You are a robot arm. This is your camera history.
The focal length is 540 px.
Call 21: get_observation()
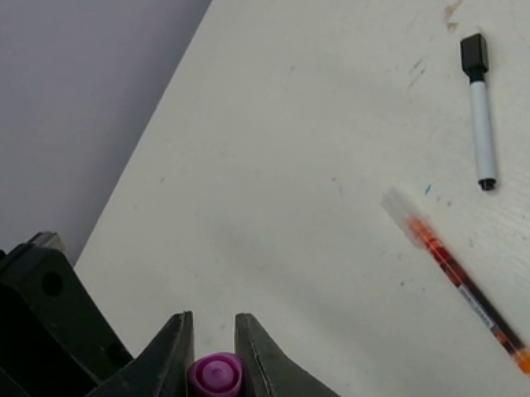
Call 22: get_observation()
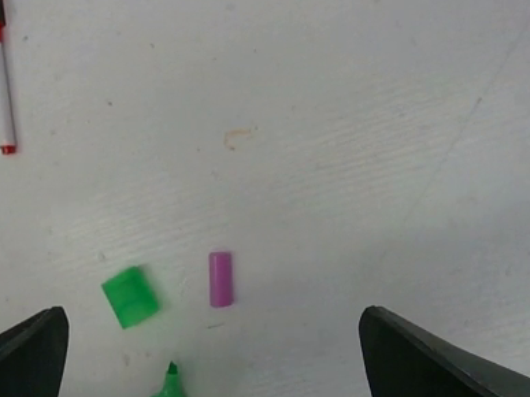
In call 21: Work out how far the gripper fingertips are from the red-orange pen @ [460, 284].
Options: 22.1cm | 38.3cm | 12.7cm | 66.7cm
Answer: 22.1cm
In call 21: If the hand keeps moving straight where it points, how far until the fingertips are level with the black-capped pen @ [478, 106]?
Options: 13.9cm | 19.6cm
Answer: 19.6cm
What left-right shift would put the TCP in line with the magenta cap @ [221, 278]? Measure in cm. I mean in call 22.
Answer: Right by 0.3cm
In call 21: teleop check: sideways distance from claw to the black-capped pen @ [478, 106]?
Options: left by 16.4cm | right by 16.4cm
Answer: right by 16.4cm
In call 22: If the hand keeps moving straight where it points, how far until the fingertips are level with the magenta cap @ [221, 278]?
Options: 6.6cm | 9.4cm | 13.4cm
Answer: 9.4cm
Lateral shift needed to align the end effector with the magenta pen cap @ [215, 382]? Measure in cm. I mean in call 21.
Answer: Right by 0.1cm
